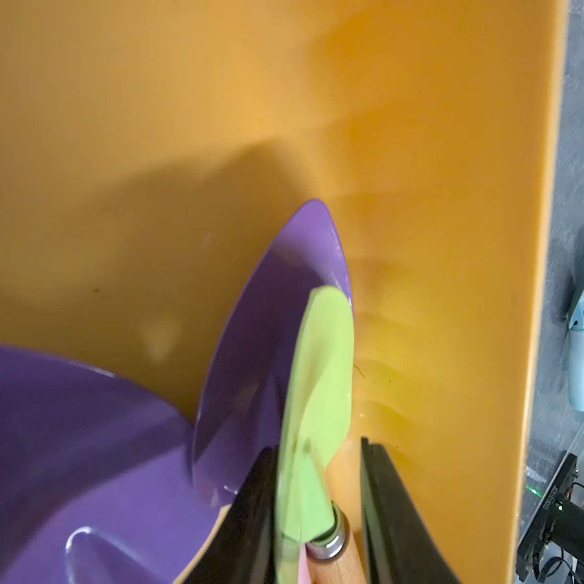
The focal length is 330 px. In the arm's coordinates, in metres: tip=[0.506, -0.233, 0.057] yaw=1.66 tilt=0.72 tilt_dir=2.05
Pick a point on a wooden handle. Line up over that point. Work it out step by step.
Wooden handle: at (344, 564)
Spot straight below the gripper: (268, 420)
Offset right in the image ≈ 0.024 m
Offset up in the image ≈ -0.065 m
Image right, in the arm's axes = (cos(yaw), sin(yaw)) = (cos(1.66), sin(1.66)) = (-0.089, 0.996)
Image up, in the arm's axes = (-sin(yaw), cos(yaw)) = (-0.996, -0.089)
Move = offset right * image right + offset up * image up = 0.024 * (-0.089, 0.996) + (-0.065) * (-0.996, -0.089) = (0.063, 0.030) m
Target = tip + move = (0.506, -0.233) + (0.063, 0.030) = (0.569, -0.203) m
Length of the move = sqrt(0.063^2 + 0.030^2) = 0.070 m
Lined up already (within 0.02 m)? 0.070 >= 0.02, so no
